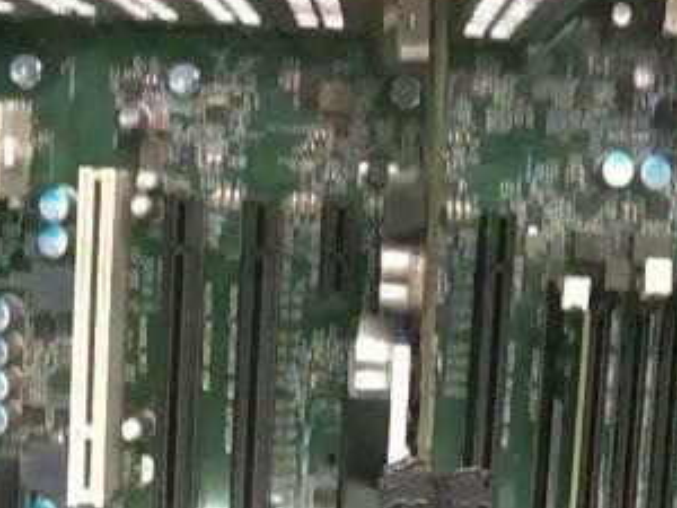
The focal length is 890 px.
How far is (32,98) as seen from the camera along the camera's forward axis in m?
0.237

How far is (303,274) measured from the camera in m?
0.238

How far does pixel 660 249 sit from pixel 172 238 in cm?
12.7

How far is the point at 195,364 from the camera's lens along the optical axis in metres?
0.239

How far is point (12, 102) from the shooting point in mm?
237

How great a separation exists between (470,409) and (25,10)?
152mm

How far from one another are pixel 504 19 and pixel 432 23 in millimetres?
39

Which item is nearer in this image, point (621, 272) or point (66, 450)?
point (621, 272)

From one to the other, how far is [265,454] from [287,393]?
0.057ft

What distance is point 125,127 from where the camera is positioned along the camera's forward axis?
23.0 centimetres

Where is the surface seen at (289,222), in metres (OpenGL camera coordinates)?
(-0.013, 0.008, -0.237)

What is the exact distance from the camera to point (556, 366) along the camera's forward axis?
22.7 centimetres

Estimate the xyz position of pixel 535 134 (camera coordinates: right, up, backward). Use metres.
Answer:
(0.052, 0.032, -0.232)

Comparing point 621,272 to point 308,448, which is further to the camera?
point 308,448

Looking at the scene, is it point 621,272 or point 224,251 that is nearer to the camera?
point 621,272

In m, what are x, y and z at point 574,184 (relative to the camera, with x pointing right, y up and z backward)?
(0.062, 0.019, -0.232)

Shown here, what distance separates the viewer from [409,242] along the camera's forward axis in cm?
17.3

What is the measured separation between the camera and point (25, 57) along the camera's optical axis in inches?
9.23

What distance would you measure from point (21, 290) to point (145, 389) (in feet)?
0.139

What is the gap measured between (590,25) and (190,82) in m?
0.106

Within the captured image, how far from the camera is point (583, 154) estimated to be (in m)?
0.232
